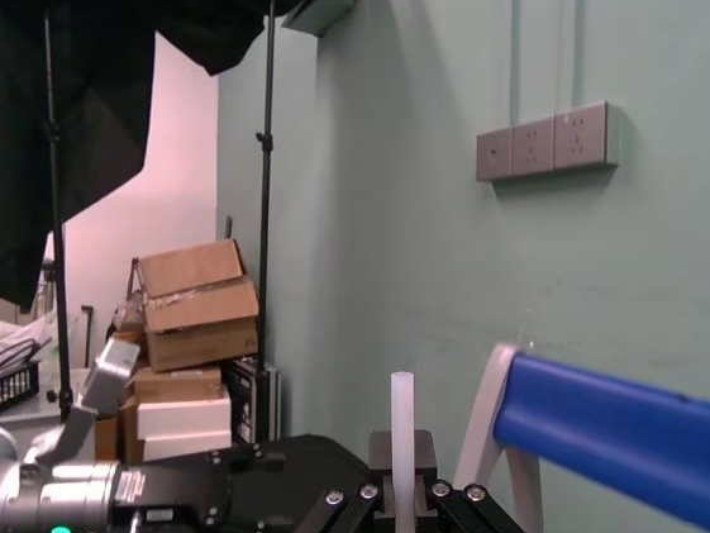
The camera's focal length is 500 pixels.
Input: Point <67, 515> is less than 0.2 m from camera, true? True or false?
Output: False.
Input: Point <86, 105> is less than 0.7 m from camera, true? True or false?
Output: False.
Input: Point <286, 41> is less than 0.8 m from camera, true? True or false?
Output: False.
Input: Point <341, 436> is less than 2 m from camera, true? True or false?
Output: True.
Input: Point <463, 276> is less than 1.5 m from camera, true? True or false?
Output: True.
